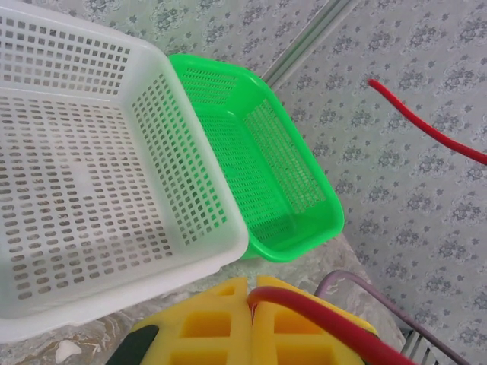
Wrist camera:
The spot at pixel <1, 197> and the white basket near <91, 175> are 10 centimeters apart.
The spot at pixel <60, 318> and the spot at pixel <24, 251> sit about 13 centimeters from each other.
The nearer to the camera, of the white basket near <91, 175> and the spot at pixel <277, 151>, is the white basket near <91, 175>.
The spot at pixel <101, 136> appears at a camera distance of 42 centimeters.
The spot at pixel <318, 115> is at a depth of 78 centimeters.
Comparing the spot at pixel <1, 197> with the spot at pixel <299, 70>, the object at greater depth is the spot at pixel <299, 70>.
